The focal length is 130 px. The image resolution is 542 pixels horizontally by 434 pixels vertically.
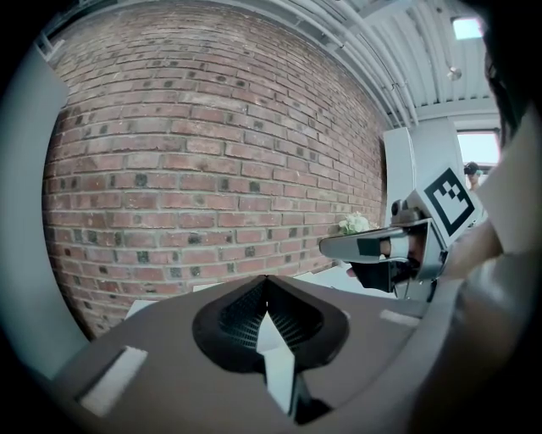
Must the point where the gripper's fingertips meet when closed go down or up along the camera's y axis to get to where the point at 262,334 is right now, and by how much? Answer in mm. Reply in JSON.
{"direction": "down", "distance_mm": 233}

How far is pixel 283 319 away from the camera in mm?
82

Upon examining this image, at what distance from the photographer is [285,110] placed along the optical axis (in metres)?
0.462

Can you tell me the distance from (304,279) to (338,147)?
0.743 meters

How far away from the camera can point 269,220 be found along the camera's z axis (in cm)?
48.3

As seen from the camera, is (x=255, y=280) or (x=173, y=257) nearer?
(x=255, y=280)

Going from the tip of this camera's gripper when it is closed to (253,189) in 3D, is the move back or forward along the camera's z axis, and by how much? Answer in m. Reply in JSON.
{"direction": "forward", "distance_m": 0.331}

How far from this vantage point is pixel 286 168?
0.492 meters

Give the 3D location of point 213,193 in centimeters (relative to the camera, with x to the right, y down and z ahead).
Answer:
(-17.4, -6.9, 38.1)

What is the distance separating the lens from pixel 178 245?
344 millimetres

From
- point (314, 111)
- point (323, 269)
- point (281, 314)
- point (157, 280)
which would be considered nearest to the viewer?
point (281, 314)

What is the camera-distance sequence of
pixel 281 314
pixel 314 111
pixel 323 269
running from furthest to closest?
pixel 323 269 > pixel 314 111 > pixel 281 314

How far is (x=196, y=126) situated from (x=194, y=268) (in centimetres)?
46.2

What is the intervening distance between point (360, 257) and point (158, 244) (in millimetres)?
481

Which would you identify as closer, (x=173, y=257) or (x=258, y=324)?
(x=258, y=324)

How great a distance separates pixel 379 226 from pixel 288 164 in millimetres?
1285

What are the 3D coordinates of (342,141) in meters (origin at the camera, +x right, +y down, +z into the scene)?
(0.453, -0.460, 0.659)

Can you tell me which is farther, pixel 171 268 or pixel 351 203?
pixel 351 203

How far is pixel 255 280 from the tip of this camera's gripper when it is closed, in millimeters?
22

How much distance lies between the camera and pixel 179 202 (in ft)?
1.104

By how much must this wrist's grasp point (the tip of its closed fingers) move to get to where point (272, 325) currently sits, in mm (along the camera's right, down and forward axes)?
(0, 234, 161)

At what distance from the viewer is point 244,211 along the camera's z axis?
434 millimetres

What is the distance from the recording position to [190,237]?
0.360 metres

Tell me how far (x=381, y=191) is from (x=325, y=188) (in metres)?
0.963

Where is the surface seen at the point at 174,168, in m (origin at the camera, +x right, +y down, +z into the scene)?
(-0.282, -0.141, 0.316)

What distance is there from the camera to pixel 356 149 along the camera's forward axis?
2.458 feet

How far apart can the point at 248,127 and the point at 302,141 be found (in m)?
0.253
